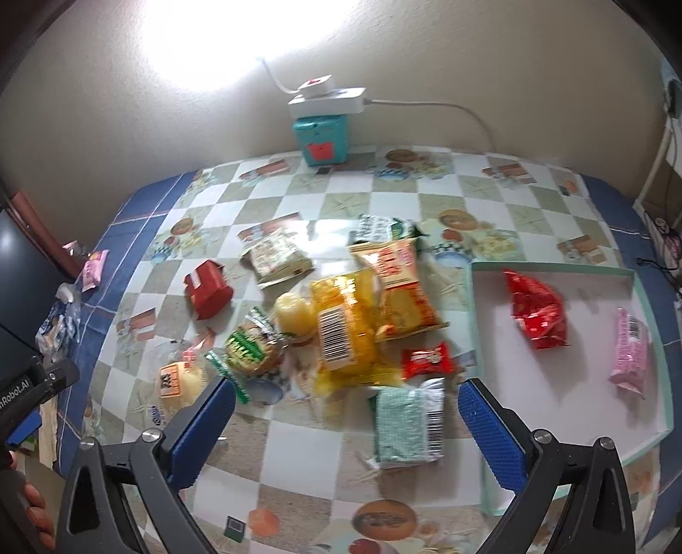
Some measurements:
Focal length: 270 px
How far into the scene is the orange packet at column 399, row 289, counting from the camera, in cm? roughly 22.4 centimeters
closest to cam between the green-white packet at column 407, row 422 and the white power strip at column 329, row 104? the green-white packet
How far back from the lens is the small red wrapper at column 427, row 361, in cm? roughly 20.8 centimeters
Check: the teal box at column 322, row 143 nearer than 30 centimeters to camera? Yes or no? no
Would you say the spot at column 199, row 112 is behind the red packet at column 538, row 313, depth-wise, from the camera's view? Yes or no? yes
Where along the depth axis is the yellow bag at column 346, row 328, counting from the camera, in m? roughly 0.208 meters
